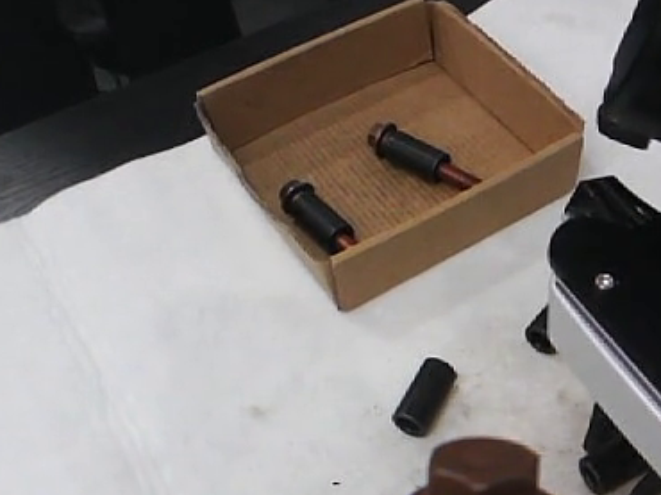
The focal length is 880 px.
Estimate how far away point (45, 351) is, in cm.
43.4
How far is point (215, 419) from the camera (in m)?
0.408
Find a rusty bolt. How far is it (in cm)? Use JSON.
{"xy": [483, 494], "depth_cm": 10.5}
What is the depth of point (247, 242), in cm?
47.3
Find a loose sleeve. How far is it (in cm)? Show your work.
Pixel: (426, 395)
Opposite edges: (405, 433), (445, 362)
Size in the image = √((445 − 405)² + (433 − 362)²) = 81 px
Actual size ≈ 3.8 cm
Distance from the camera = focal length × actual size ÷ size in the image = 880 × 3.8 ÷ 81 = 41.3 cm
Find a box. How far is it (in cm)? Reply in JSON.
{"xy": [426, 233], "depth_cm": 43.3}
